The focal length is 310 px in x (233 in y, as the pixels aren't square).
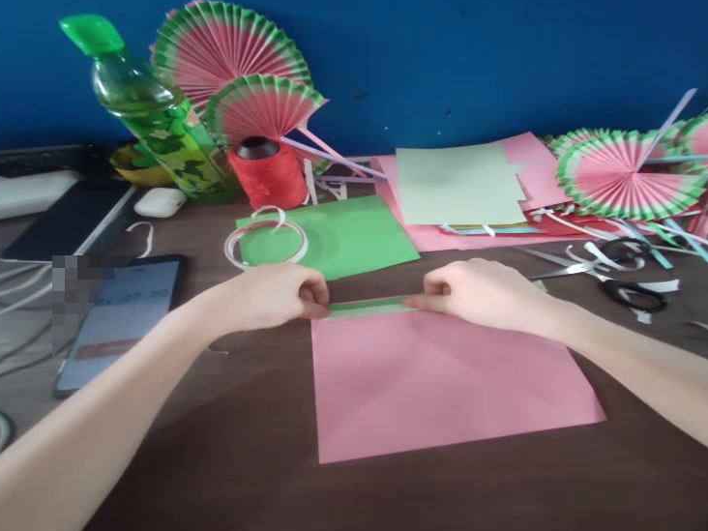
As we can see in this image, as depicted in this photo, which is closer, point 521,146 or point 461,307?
point 461,307

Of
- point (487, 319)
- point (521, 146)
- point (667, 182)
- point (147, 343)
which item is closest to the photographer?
point (147, 343)

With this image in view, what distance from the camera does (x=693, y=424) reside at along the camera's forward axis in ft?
0.617

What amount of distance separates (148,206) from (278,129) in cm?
18.6

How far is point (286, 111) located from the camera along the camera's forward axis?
311 mm

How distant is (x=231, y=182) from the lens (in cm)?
36.9

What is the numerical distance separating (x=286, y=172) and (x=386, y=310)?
21.5 cm

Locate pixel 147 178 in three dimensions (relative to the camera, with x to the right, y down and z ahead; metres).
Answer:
(-0.240, -0.137, 0.376)

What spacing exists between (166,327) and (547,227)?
14.27 inches

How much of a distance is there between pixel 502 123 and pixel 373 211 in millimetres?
243

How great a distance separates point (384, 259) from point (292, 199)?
14.4 cm

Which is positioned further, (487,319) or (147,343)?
(487,319)

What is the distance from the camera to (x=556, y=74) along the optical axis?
36.3 centimetres

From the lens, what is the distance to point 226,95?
0.302m

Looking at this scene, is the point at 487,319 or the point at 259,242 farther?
the point at 259,242

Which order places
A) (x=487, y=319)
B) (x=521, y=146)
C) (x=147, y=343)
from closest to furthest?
(x=147, y=343)
(x=487, y=319)
(x=521, y=146)

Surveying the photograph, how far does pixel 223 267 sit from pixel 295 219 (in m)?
0.104

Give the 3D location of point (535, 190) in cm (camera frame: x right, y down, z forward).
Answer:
(21.4, -11.7, 34.1)

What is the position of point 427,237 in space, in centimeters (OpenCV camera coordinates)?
(8.1, -4.1, 32.7)

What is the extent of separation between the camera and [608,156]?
0.322m

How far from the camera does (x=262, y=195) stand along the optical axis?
0.335 metres

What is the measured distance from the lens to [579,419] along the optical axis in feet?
0.729

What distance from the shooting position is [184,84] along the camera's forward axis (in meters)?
0.304
